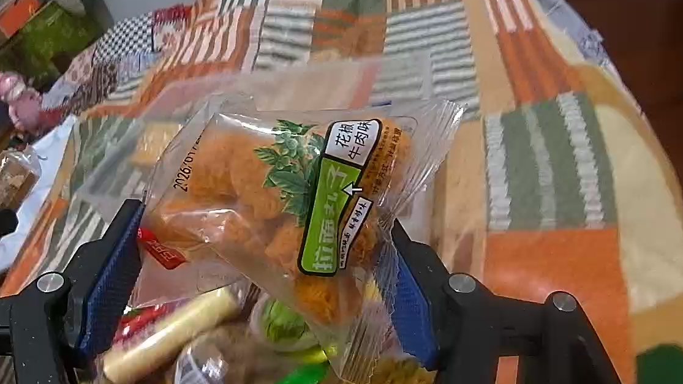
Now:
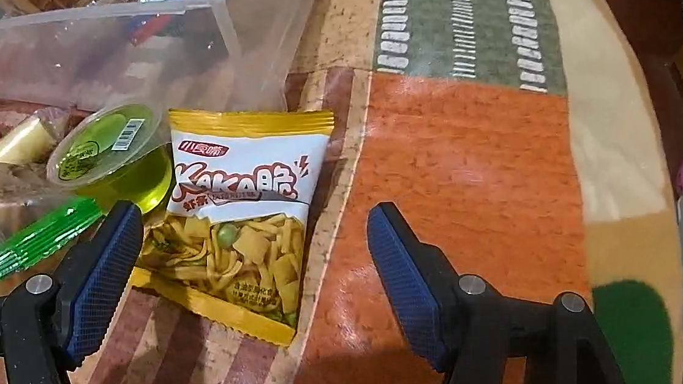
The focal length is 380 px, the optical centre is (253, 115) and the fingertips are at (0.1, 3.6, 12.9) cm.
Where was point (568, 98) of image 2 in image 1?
[619, 226]
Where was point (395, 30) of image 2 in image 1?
[500, 197]
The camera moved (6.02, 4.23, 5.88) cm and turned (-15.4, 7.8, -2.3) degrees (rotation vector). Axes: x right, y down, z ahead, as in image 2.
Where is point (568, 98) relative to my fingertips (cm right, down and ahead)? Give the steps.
In image 1: (619, 226)
Lens distortion: too large to triangulate
Estimated depth ≈ 13.5 cm
Right of the camera ≈ 15.1 cm
Down from the camera ≈ -0.8 cm
Offset = (right, down, depth) - fingertips = (15.1, -0.8, 13.5) - (0.1, 3.6, 12.9) = (15.0, -4.4, 0.6) cm
Between the fingers? no
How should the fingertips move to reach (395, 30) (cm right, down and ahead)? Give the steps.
In image 1: (500, 197)
Lens distortion: too large to triangulate
Estimated depth ≈ 17.5 cm
Right of the camera ≈ 7.0 cm
Down from the camera ≈ -4.2 cm
Offset = (right, down, depth) - fingertips = (7.0, -4.2, 17.5) - (0.1, 3.6, 12.9) = (6.9, -7.8, 4.6) cm
Between the fingers? no
